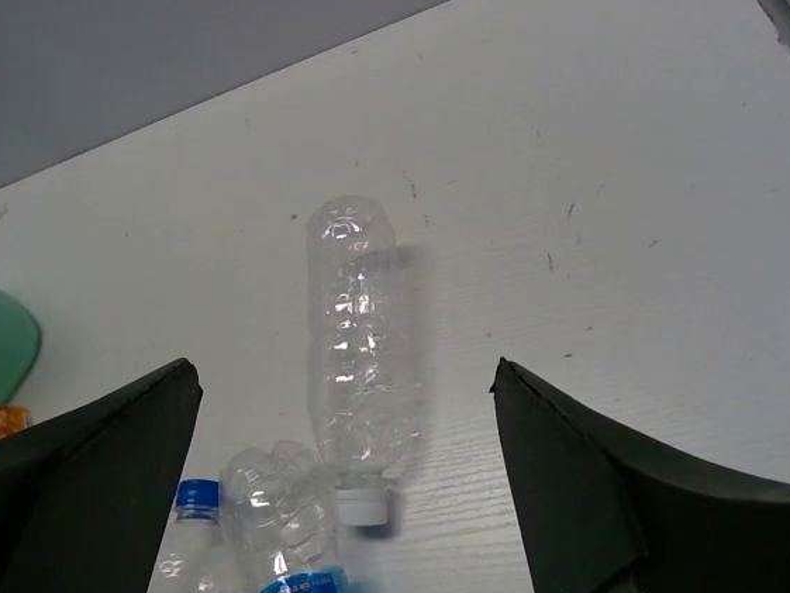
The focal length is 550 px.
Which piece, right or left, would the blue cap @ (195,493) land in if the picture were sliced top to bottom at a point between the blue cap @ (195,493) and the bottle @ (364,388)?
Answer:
left
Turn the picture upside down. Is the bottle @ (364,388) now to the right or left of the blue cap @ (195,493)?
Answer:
left
